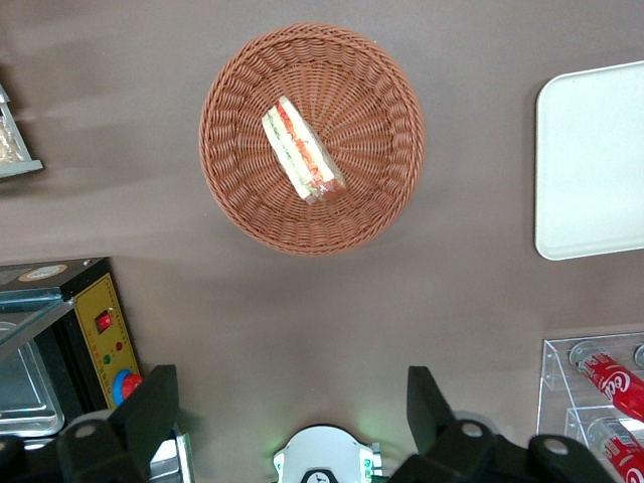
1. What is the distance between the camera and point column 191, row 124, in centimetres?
55.3 centimetres
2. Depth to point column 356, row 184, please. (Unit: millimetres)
561 millimetres
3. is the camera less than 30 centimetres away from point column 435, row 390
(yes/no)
yes
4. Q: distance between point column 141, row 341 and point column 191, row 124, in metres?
0.382 metres
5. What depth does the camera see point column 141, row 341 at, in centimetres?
67.3 centimetres
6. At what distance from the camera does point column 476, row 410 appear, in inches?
27.6 inches
